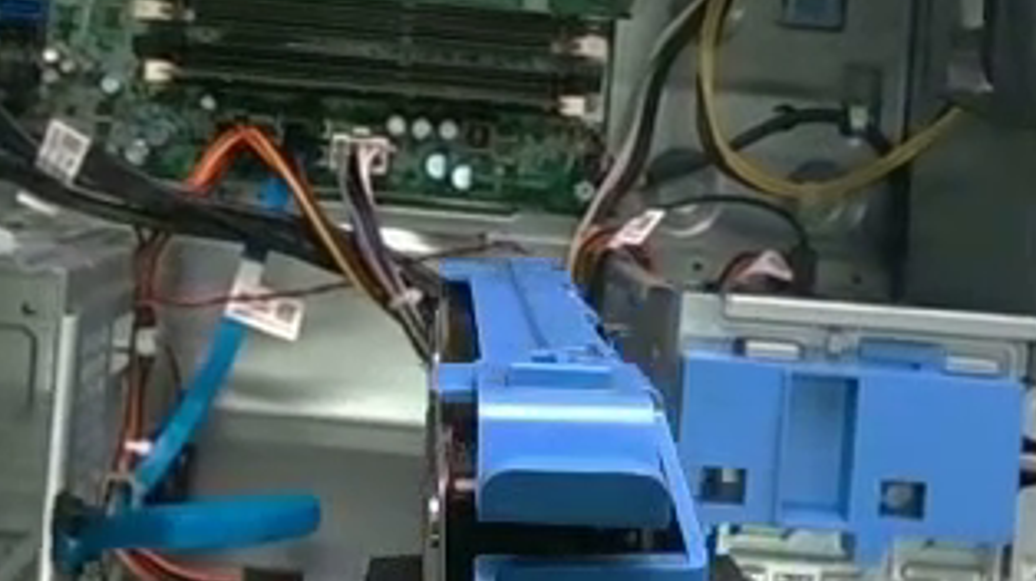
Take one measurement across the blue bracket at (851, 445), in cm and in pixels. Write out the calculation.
True span ≈ 4.4 cm
Endpoints: (851, 354), (851, 543)
Span in the image = 543 - 354 = 189 px
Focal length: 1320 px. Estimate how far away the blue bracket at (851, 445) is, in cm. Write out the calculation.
Depth = focal length · true span / span in the image = 1320 · 4.4 / 189 = 30.7 cm
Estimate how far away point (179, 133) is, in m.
0.452
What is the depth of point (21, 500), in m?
0.463
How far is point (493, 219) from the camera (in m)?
0.458
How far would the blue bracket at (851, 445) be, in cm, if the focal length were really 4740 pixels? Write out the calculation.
Depth = focal length · true span / span in the image = 4740 · 4.4 / 189 = 110.3 cm
